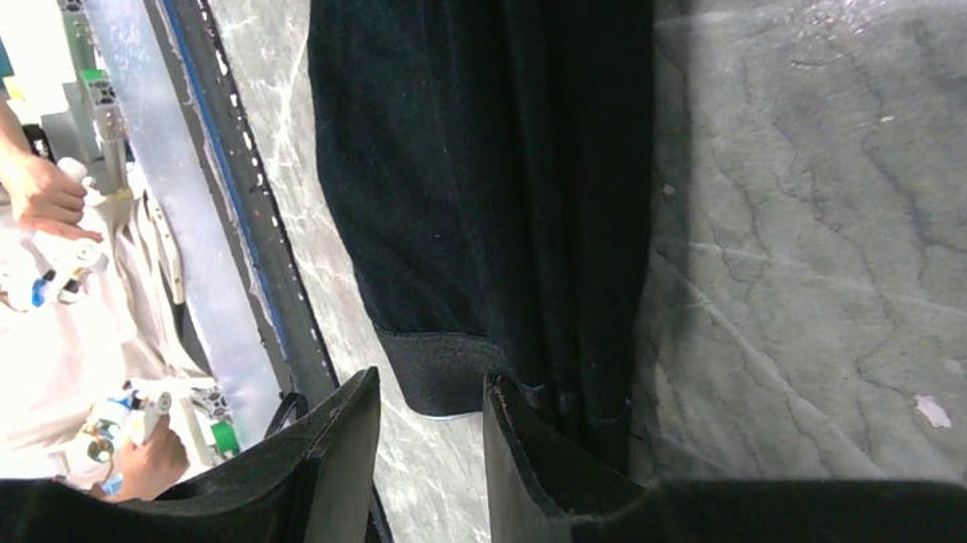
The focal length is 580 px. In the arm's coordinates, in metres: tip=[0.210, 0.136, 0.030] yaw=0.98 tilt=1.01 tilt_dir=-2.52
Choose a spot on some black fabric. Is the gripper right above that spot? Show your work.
Black fabric: at (484, 89)
Where the gripper would land: (456, 374)
Gap right in the picture ≈ 0.013 m
Gap up in the picture ≈ 0.075 m
Picture right, in the arm's axes = (cos(yaw), sin(yaw)) = (cos(0.98), sin(0.98)) = (0.557, 0.830)
Picture up, in the arm's axes = (-sin(yaw), cos(yaw)) = (-0.830, 0.557)
Move = gap right × picture right + gap up × picture up = 0.013 × (0.557, 0.830) + 0.075 × (-0.830, 0.557) = (-0.055, 0.053) m
Target = tip + move = (0.210, 0.136) + (-0.055, 0.053) = (0.155, 0.189) m
Length of the move = √((-0.055)² + 0.053²) = 0.076 m
Lined up (within 0.02 m)? 0.076 ≥ 0.02, so no
